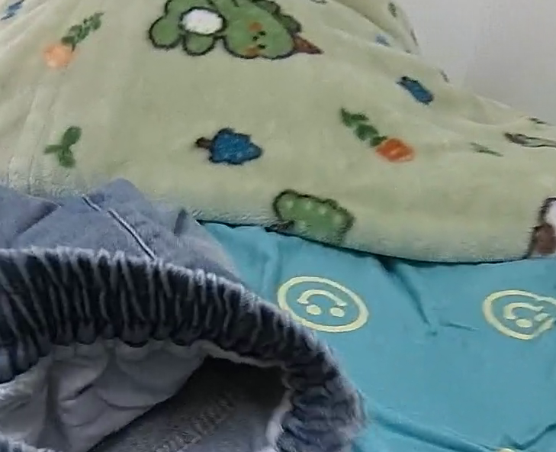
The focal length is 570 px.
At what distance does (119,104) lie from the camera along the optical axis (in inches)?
20.74

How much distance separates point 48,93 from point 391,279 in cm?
38.1

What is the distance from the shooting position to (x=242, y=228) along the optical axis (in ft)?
1.59

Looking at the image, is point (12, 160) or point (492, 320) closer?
point (492, 320)

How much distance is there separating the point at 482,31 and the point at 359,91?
0.74 metres

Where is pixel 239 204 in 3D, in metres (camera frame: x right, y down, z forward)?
(-0.034, -0.019, 0.491)

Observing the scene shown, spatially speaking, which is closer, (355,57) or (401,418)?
(401,418)

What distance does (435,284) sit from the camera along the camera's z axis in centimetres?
48.7

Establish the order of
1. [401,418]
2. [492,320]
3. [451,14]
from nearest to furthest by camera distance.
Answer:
[401,418] → [492,320] → [451,14]

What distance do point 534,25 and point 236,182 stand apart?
0.81m

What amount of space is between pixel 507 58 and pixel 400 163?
701 mm

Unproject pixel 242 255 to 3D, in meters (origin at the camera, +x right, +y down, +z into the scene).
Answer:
(-0.028, 0.023, 0.450)

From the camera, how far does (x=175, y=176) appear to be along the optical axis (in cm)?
50.1

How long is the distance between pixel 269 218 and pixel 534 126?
458 millimetres

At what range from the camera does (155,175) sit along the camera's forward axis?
501mm

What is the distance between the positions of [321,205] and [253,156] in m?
0.08

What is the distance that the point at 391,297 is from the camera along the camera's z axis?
1.485ft

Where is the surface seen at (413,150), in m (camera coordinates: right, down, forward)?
(0.136, -0.079, 0.569)

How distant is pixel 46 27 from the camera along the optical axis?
1.872ft

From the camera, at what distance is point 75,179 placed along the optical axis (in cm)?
49.4

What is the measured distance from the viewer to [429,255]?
0.50m

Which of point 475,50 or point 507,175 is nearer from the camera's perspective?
point 507,175

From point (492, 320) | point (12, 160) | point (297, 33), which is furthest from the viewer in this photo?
point (297, 33)
